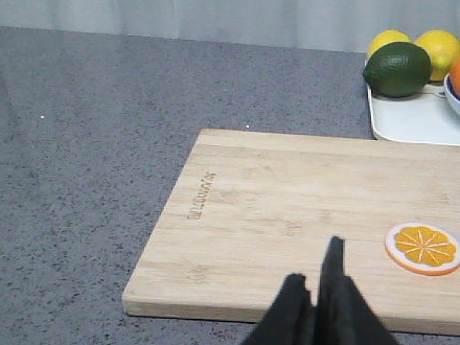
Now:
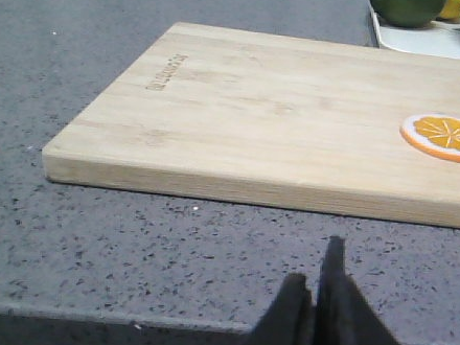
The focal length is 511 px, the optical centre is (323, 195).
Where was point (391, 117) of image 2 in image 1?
[378, 228]
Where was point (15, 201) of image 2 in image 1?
[107, 336]
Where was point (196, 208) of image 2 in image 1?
[233, 331]
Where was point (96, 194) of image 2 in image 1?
[162, 324]
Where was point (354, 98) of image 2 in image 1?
[349, 208]
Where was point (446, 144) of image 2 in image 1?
[419, 258]
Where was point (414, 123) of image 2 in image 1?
[395, 237]
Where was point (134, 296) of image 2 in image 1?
out of view
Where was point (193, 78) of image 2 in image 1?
[222, 201]
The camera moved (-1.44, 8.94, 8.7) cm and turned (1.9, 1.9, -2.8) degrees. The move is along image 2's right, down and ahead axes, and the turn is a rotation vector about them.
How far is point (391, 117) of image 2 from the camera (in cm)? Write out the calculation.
Match in image 1: (378, 228)
Lens distortion: small
With the camera's turn undone = (378, 228) rotated by (-1.9, -1.9, 2.8) degrees = (359, 247)
Parallax in y = 247 - 117 = 130 px
Pixels from centre = 247 - 195 = 52 px
Depth = (focal length × move down - pixels from centre × move ahead) / parallax = (511 × 8.94 - 52 × 8.7) / 130 = (4568.34 - 452.4) / 130 = 4115.94 / 130 = 31.7 cm
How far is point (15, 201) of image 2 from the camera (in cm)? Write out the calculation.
Match in image 1: (107, 336)
Lens distortion: small
With the camera's turn undone = (107, 336) rotated by (-1.9, -1.9, 2.8) degrees = (77, 345)
Parallax in y = 345 - 201 = 144 px
Pixels from centre = 345 - 195 = 150 px
Depth = (focal length × move down - pixels from centre × move ahead) / parallax = (511 × 8.94 - 150 × 8.7) / 144 = (4568.34 - 1305) / 144 = 3263.34 / 144 = 22.7 cm
